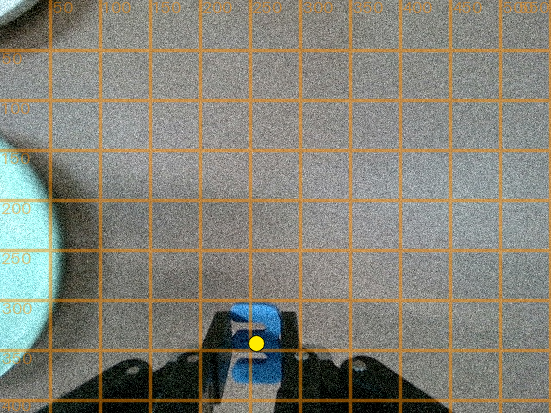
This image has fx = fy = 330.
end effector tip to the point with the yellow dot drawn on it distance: 0.7 inches.
